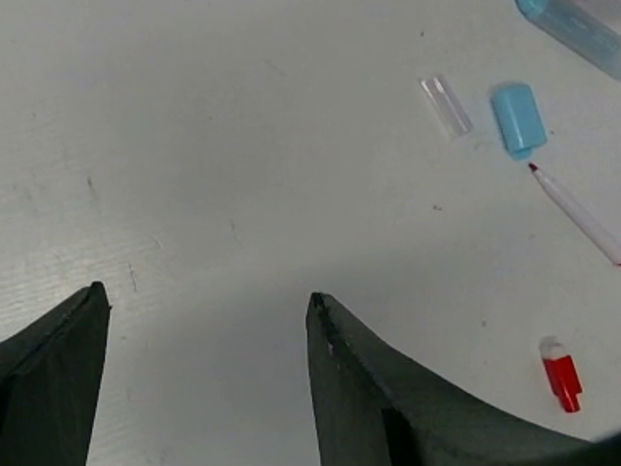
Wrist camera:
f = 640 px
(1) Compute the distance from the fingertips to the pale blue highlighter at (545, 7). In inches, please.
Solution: The pale blue highlighter at (545, 7) is 14.4 inches away.
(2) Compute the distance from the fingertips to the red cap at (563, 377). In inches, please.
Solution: The red cap at (563, 377) is 12.3 inches away.
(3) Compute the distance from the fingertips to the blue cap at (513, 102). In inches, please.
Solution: The blue cap at (513, 102) is 12.3 inches away.
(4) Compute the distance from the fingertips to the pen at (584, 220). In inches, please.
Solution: The pen at (584, 220) is 13.4 inches away.
